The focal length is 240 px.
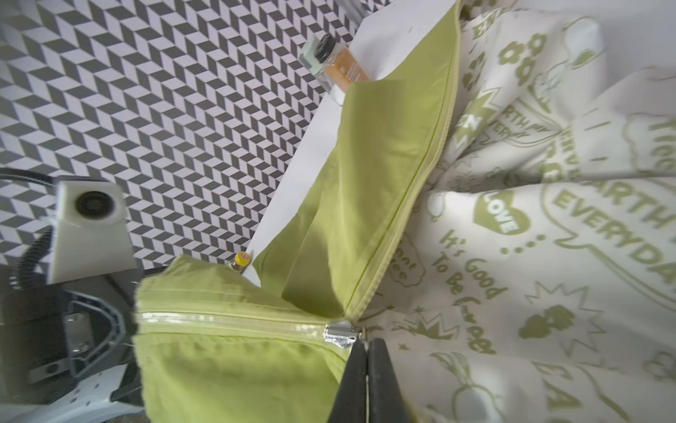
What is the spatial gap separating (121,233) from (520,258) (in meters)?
0.309

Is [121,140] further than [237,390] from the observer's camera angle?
Yes

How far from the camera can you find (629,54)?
0.547ft

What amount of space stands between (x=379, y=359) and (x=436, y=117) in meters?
0.163

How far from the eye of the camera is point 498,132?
0.173 metres

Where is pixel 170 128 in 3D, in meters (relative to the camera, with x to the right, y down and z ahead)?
(-0.395, -0.178, 0.502)

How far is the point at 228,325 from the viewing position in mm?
133

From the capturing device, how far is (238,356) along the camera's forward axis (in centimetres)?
13.5

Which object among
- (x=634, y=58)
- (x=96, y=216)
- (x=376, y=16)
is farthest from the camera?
(x=376, y=16)

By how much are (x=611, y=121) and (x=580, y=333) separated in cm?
9.9

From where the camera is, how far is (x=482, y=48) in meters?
0.182

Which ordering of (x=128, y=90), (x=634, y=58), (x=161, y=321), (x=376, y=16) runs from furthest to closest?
(x=376, y=16) > (x=128, y=90) > (x=634, y=58) > (x=161, y=321)

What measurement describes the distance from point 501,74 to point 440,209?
0.095m

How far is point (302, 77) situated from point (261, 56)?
0.105 meters

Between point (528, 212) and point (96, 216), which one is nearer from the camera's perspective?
point (528, 212)

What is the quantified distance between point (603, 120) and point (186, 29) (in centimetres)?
65.2

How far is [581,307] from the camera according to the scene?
0.116 m

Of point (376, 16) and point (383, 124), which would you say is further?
point (376, 16)

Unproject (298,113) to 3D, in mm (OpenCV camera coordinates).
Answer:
(-155, -262, 635)

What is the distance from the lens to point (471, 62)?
0.614 ft

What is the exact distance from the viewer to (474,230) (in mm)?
145

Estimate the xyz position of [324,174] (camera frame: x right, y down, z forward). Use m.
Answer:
(-0.048, -0.062, 0.365)

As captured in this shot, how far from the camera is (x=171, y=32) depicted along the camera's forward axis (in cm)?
45.8
